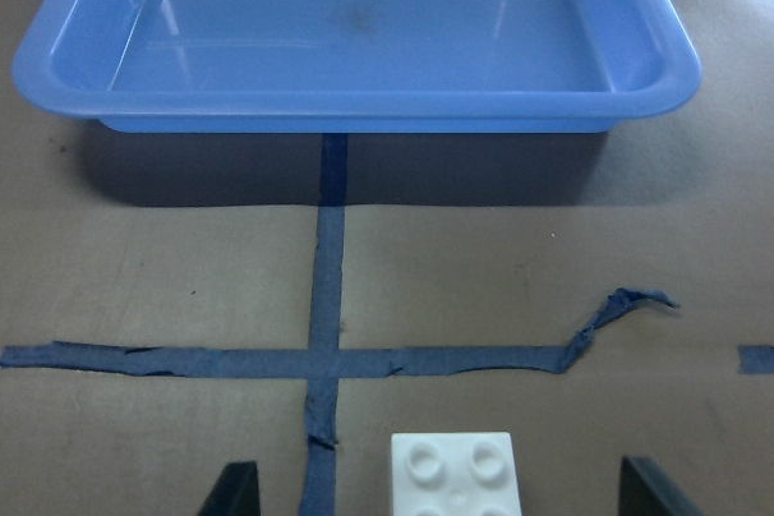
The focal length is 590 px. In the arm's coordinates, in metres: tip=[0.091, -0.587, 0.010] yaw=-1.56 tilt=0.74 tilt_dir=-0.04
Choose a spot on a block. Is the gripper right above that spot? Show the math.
Block: pixel (456, 500)
Going straight down, the gripper lands at: (437, 478)
Error right in the picture ≈ 0.004 m
Error up in the picture ≈ -0.007 m
Picture right, in the arm's axes = (cos(yaw), sin(yaw)) = (cos(-1.56), sin(-1.56)) = (0.011, -1.000)
Picture up, in the arm's axes = (-sin(yaw), cos(yaw)) = (1.000, 0.011)
Move = error right × picture right + error up × picture up = 0.004 × (0.011, -1.000) + (-0.007) × (1.000, 0.011) = (-0.007, -0.004) m
New position = tip + move = (0.091, -0.587) + (-0.007, -0.004) = (0.084, -0.591) m
Length of the move = √((-0.007)² + (-0.004)²) = 0.008 m
Lined up (within 0.02 m)? 0.008 < 0.02, so yes
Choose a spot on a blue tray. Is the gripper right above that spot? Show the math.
Blue tray: pixel (143, 42)
Going straight down, the gripper lands at: (437, 478)
Error right in the picture ≈ -0.128 m
Error up in the picture ≈ 0.204 m
Picture right, in the arm's axes = (cos(yaw), sin(yaw)) = (cos(-1.56), sin(-1.56)) = (0.011, -1.000)
Picture up, in the arm's axes = (-sin(yaw), cos(yaw)) = (1.000, 0.011)
Move = error right × picture right + error up × picture up = -0.128 × (0.011, -1.000) + 0.204 × (1.000, 0.011) = (0.203, 0.130) m
New position = tip + move = (0.091, -0.587) + (0.203, 0.130) = (0.294, -0.457) m
Length of the move = √(0.203² + 0.130²) = 0.241 m
Lined up (within 0.02 m)? 0.241 ≥ 0.02, so no
